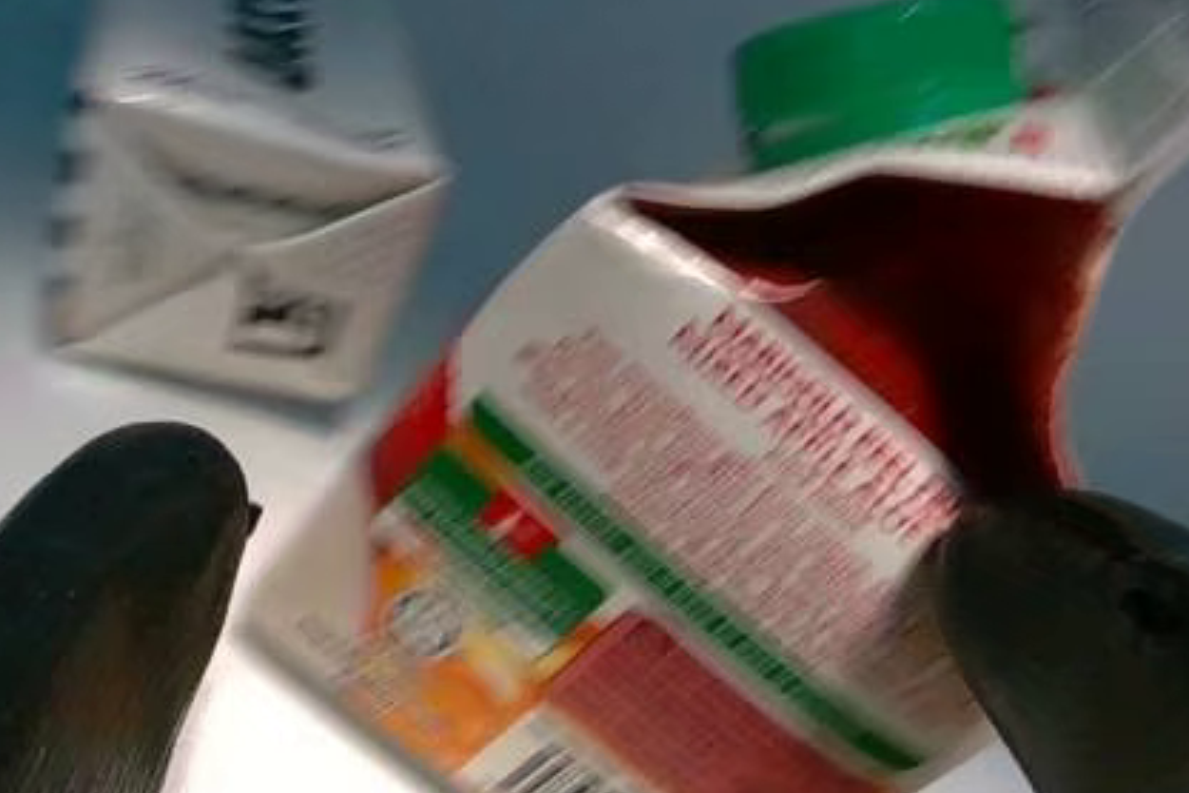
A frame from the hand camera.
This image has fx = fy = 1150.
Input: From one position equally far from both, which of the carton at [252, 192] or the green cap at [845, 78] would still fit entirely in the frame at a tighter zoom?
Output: The green cap.
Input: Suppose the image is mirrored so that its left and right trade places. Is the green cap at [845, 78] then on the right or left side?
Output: Left.
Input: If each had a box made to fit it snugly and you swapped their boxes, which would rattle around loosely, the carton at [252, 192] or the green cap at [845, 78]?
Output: The green cap.
